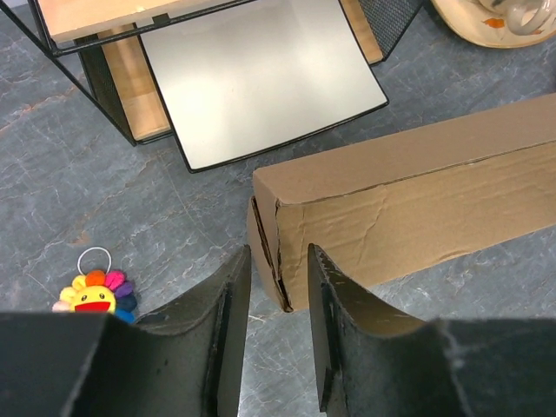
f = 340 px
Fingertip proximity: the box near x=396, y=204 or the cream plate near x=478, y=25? box
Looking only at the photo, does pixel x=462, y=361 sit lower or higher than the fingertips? lower
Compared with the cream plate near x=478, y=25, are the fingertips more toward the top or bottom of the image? bottom
